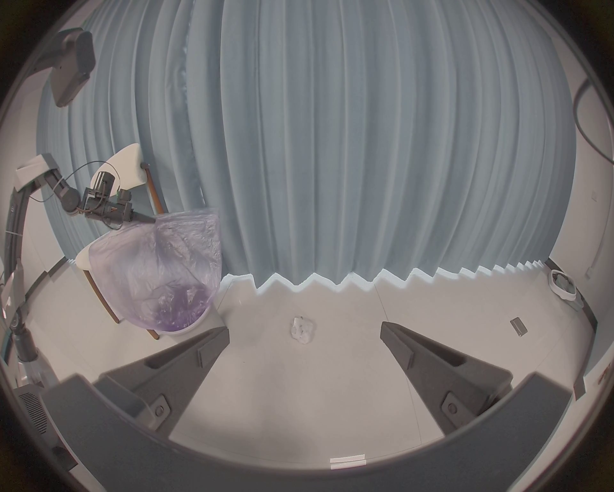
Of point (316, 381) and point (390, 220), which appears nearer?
point (316, 381)

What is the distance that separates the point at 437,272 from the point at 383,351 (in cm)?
59.4

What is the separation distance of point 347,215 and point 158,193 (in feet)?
2.848

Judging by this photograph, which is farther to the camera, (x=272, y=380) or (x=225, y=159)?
(x=225, y=159)

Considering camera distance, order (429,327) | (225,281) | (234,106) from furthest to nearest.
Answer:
1. (225,281)
2. (429,327)
3. (234,106)

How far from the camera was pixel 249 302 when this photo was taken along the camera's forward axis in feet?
2.458

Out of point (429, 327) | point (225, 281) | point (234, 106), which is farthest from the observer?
point (225, 281)

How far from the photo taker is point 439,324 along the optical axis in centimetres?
55.2

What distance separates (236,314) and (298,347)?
1.074 feet

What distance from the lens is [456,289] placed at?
2.209 feet

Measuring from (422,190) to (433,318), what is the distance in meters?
0.546

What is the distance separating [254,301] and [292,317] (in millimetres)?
208

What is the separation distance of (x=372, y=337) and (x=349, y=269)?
33.7 centimetres

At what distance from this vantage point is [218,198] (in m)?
0.646

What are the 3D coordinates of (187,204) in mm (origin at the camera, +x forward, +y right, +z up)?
(581, -491, 175)

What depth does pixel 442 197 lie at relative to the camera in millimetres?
550

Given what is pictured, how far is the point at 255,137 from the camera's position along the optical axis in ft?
1.785

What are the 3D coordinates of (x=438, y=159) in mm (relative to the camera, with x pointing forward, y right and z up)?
(457, 480, 315)

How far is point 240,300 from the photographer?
29.96 inches

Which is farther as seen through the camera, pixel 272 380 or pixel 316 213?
pixel 316 213

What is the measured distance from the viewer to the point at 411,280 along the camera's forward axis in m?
0.779

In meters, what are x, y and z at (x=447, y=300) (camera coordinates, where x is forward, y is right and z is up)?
(0.635, 0.693, -0.263)

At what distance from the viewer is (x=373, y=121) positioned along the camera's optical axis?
45.8cm
